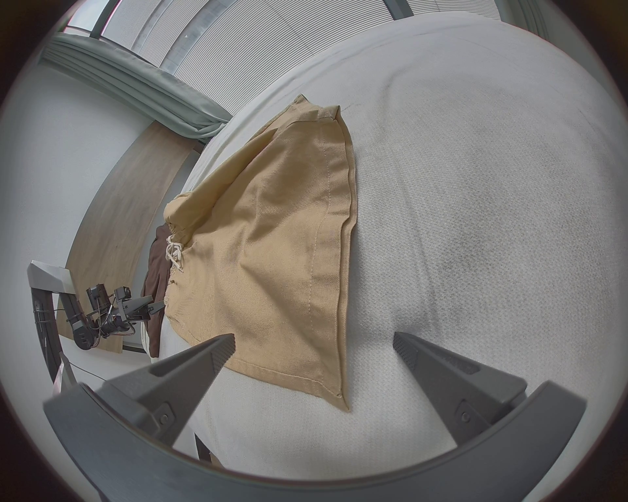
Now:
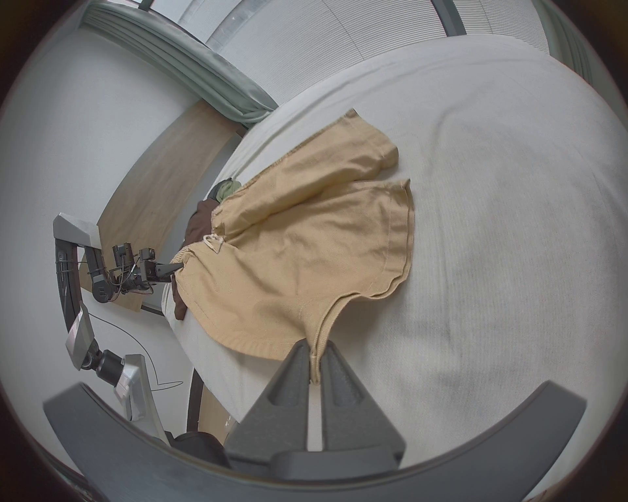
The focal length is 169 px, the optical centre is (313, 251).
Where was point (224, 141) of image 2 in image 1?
[181, 160]
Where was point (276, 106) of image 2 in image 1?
[230, 117]
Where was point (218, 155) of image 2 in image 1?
[177, 176]
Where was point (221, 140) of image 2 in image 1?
[178, 159]
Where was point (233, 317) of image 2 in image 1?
hidden
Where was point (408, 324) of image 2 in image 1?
[381, 355]
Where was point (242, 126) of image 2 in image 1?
[199, 143]
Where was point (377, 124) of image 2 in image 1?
[319, 106]
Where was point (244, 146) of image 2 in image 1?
[201, 162]
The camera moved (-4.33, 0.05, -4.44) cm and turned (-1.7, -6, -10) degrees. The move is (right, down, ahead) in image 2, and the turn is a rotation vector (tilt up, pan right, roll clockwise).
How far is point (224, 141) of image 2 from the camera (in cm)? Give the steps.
Same point in image 1: (181, 160)
Lens distortion: too large to triangulate
Estimated depth ≈ 102.2 cm
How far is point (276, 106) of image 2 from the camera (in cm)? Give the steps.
Same point in image 1: (230, 117)
Lens distortion: too large to triangulate
Estimated depth ≈ 102.3 cm
